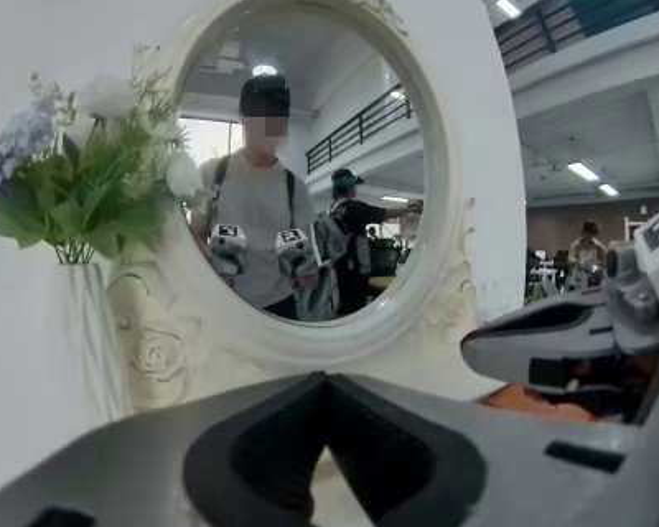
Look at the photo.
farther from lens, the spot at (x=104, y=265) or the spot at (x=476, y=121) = spot at (x=476, y=121)
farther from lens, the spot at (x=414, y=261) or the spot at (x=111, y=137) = spot at (x=414, y=261)
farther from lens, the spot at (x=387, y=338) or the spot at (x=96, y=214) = spot at (x=387, y=338)
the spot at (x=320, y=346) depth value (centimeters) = 34.0
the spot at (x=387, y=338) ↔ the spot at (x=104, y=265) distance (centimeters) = 40.4
